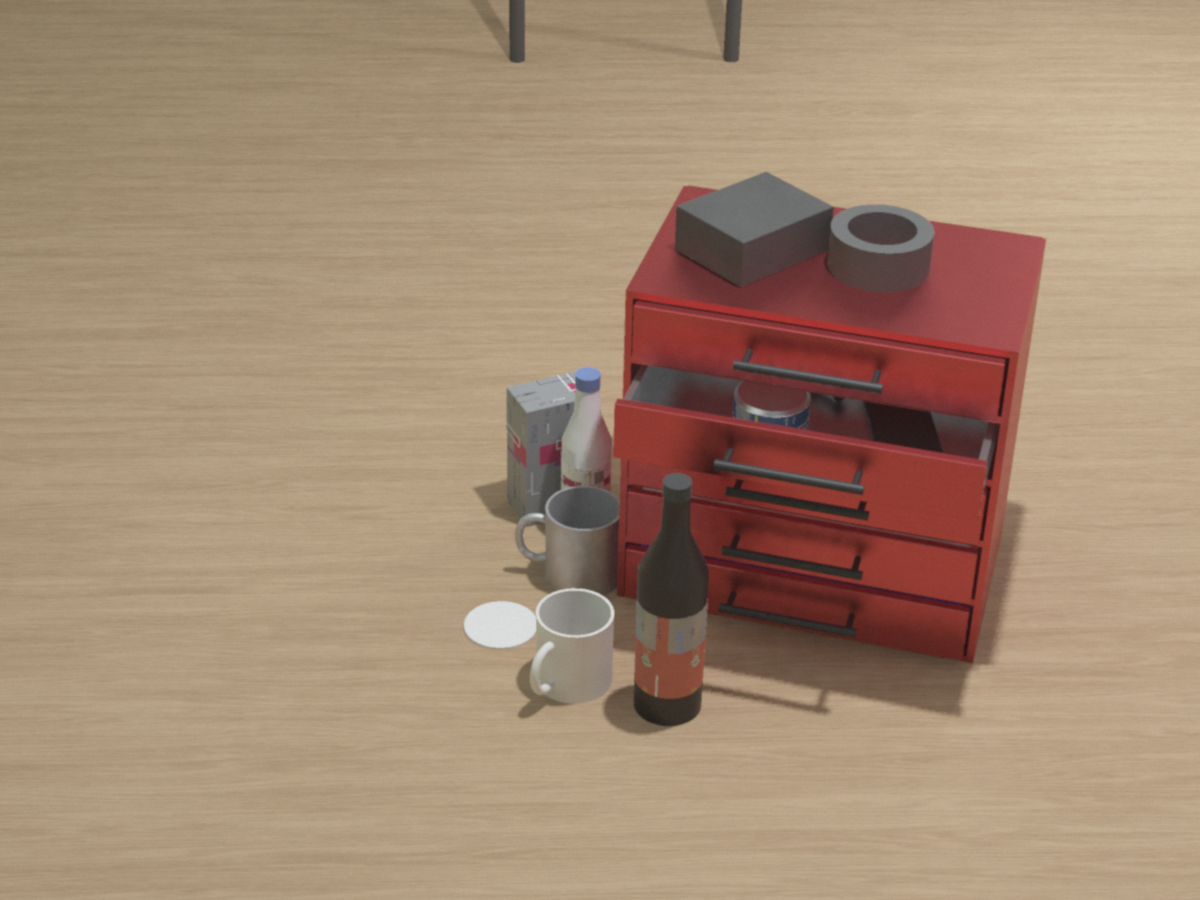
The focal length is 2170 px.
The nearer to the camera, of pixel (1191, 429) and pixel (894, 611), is pixel (894, 611).
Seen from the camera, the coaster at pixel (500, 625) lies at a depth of 2.51 metres.
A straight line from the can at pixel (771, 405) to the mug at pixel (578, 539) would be 0.29 metres long.
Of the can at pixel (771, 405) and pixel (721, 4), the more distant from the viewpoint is pixel (721, 4).
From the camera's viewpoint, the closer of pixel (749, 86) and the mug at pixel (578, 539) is the mug at pixel (578, 539).
